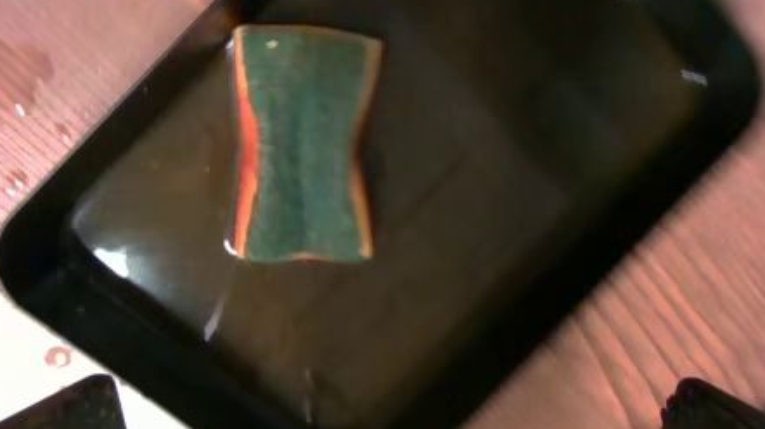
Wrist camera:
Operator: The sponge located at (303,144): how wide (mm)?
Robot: Just about 47 millimetres.
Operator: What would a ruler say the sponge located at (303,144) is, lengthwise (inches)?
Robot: Maybe 3.5 inches.
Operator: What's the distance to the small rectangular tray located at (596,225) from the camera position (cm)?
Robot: About 27.2 centimetres.
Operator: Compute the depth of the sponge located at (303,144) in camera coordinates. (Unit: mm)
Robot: Maybe 217 millimetres.
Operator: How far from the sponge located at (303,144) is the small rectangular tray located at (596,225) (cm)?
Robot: My estimate is 14.7 centimetres.
